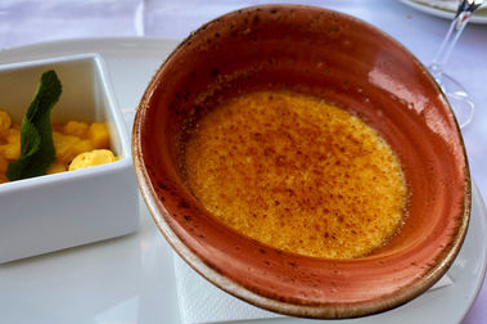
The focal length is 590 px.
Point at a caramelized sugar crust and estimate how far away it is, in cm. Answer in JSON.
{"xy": [297, 175], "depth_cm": 27.4}
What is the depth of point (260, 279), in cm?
19.8
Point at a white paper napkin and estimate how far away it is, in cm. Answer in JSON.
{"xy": [220, 302], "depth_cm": 24.1}
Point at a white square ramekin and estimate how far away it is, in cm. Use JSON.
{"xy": [41, 196], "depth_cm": 23.7}
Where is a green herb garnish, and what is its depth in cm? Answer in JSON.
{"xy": [37, 131], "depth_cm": 25.7}
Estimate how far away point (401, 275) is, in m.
0.203
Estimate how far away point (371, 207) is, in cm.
26.7
